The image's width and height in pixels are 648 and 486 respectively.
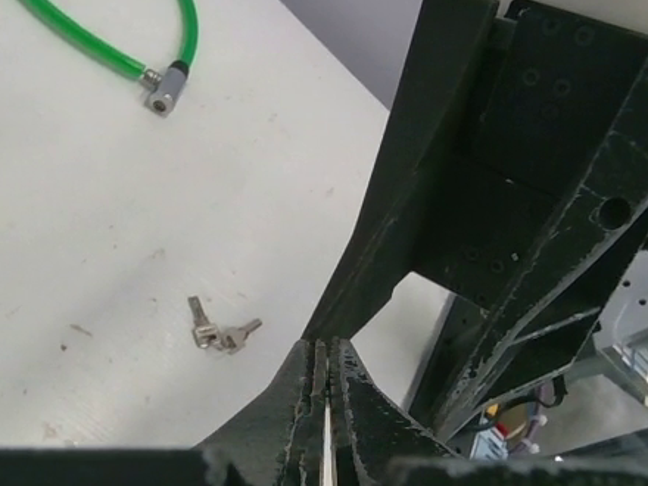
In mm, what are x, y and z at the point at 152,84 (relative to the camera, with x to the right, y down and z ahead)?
(-148, -135, 506)

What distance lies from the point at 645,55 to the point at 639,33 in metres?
0.01

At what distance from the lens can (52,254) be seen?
1.256 ft

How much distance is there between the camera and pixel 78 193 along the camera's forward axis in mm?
419

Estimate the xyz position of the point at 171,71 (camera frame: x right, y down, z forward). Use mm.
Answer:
(-132, -147, 509)

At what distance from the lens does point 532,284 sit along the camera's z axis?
6.02 inches

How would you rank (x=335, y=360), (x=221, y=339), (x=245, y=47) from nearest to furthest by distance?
(x=335, y=360), (x=221, y=339), (x=245, y=47)

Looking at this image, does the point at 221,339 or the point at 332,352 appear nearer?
the point at 332,352

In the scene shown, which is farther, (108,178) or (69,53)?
(69,53)

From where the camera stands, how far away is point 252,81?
60.1 centimetres

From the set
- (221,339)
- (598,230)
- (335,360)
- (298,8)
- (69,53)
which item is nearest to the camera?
(335,360)

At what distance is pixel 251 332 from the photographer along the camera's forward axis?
17.37 inches

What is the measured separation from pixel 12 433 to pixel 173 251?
0.17 metres

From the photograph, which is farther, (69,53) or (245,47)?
(245,47)

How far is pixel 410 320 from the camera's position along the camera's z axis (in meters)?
0.56

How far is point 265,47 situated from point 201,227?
27.0 centimetres

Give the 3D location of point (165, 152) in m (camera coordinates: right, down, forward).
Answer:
(-0.131, -0.074, 0.485)

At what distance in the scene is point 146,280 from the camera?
414 millimetres

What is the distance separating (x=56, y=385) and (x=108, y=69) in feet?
0.91

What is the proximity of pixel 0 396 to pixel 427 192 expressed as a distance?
27.5 centimetres

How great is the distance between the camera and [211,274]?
17.66 inches

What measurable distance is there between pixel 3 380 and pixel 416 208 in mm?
272

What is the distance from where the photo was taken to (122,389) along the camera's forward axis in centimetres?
36.3
